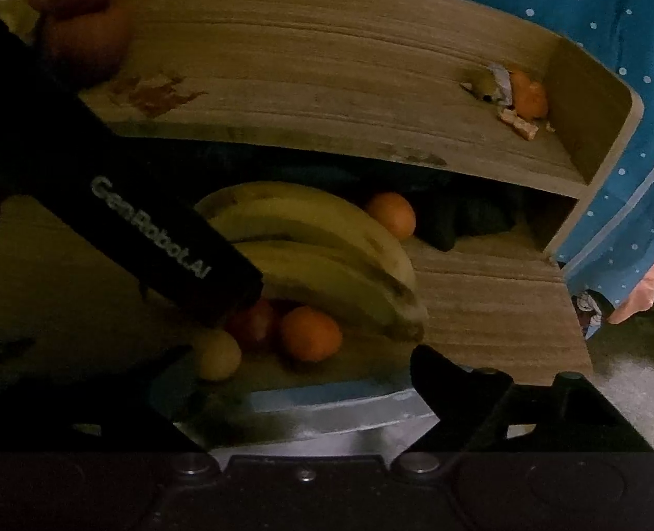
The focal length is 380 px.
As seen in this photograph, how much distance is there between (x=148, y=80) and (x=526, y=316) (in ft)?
0.950

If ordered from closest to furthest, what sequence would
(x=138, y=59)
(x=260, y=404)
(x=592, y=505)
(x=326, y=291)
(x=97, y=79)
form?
(x=592, y=505)
(x=260, y=404)
(x=326, y=291)
(x=97, y=79)
(x=138, y=59)

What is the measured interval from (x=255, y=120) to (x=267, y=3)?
4.28 inches

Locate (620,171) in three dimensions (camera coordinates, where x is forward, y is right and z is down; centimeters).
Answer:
(27.6, 27.4, -8.5)

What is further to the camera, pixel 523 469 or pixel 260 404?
pixel 260 404

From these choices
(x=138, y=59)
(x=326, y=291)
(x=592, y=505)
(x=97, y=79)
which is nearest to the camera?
(x=592, y=505)

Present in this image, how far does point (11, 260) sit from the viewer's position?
7.61 inches

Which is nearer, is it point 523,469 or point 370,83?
point 523,469

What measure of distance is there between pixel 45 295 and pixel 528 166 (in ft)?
0.985

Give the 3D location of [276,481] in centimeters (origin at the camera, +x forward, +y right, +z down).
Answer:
(5.2, -0.7, 3.3)

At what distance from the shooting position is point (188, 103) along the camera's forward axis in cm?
20.2

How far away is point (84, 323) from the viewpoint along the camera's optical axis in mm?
181

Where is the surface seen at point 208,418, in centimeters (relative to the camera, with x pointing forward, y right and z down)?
(15.2, -5.0, 6.6)

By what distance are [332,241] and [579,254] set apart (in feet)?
1.067

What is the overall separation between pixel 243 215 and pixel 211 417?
0.112 meters

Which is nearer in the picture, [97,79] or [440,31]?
[97,79]

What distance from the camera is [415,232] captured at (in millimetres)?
249

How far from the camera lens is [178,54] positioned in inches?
9.44

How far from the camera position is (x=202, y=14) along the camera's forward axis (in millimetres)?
228

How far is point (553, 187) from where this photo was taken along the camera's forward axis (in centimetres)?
21.3

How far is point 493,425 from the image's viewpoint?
7.1 centimetres

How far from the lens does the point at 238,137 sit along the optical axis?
199mm

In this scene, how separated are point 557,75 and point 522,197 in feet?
0.351
